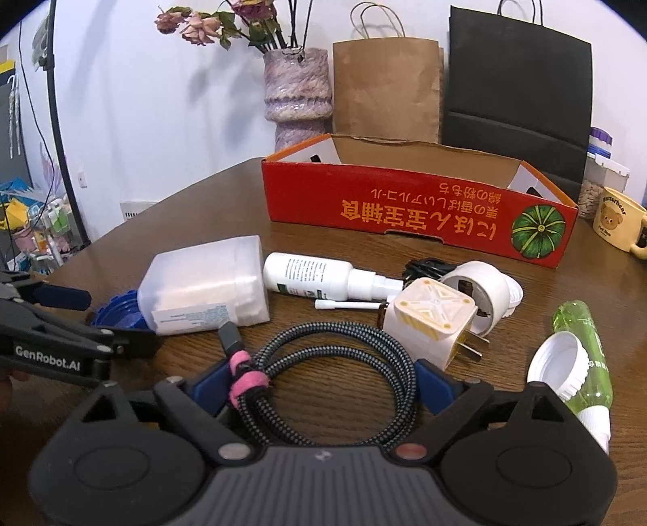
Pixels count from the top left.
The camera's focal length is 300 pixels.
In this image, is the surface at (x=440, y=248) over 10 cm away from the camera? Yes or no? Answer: yes
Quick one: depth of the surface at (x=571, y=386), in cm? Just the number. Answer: 11.0
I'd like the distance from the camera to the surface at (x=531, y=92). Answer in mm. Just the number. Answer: 304
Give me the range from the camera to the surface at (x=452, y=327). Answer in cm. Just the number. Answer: 14.3
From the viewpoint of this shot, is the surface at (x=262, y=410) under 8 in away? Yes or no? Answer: yes
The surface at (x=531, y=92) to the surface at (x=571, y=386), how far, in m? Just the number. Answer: 0.451
